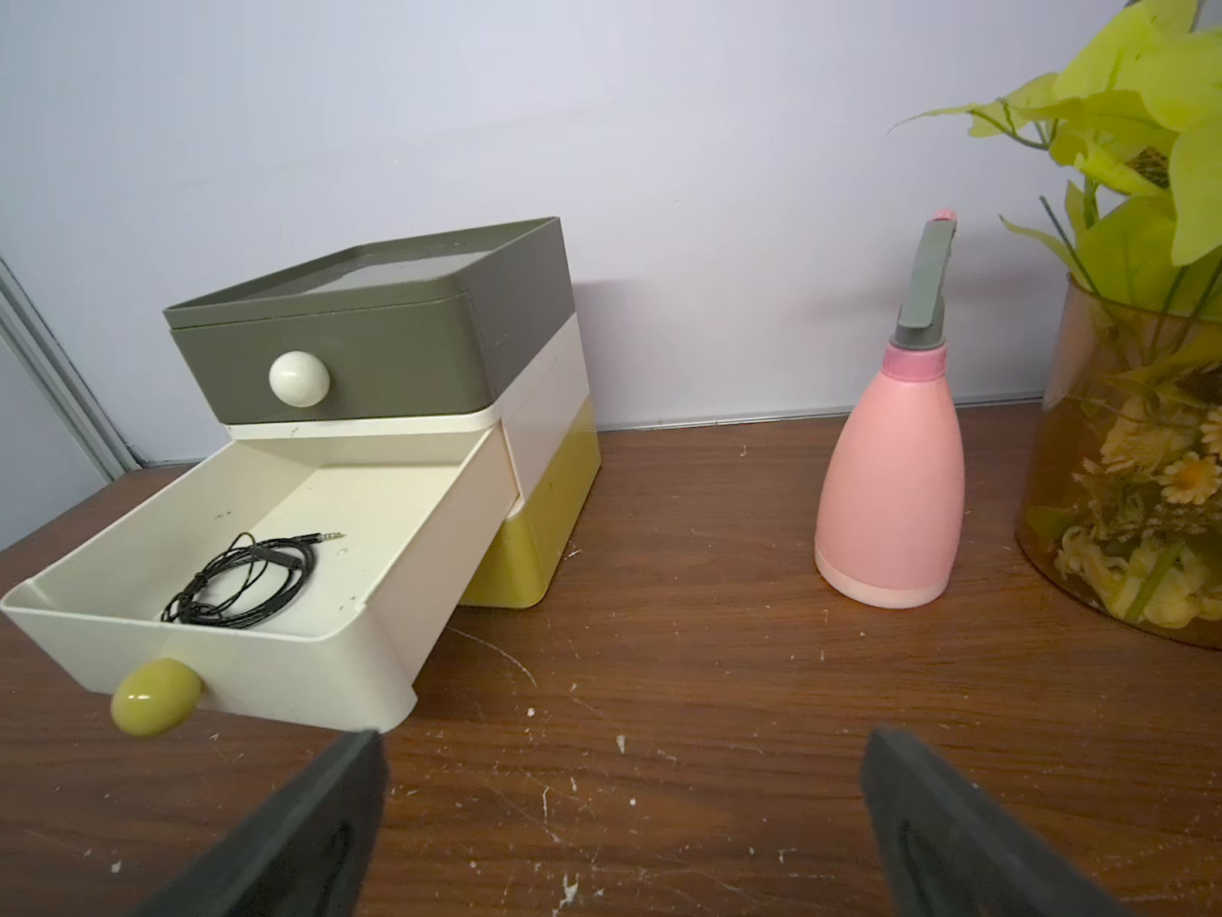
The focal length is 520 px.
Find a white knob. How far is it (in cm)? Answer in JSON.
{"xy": [297, 372], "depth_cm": 29.1}
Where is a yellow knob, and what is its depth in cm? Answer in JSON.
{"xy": [154, 700], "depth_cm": 22.0}
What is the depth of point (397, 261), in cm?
44.9
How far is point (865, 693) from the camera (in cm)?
29.0
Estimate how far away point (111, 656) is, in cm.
24.7
